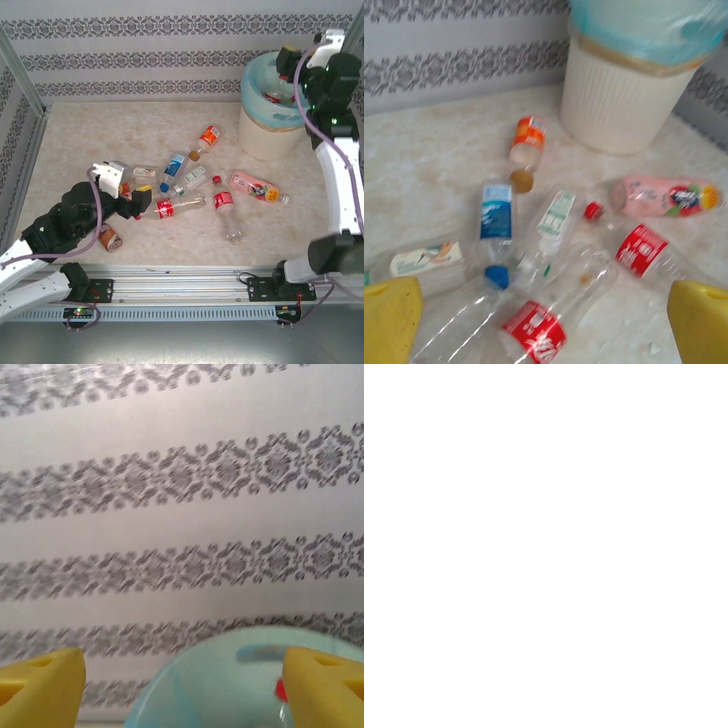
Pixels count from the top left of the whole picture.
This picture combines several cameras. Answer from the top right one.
Where does the red-labelled bottle located at (533,330) sit relative to the end effector, in its frame, along all three axes? [centimeters] -> That's 1.2 centimeters left, 19.4 centimeters down and 13.6 centimeters forward.
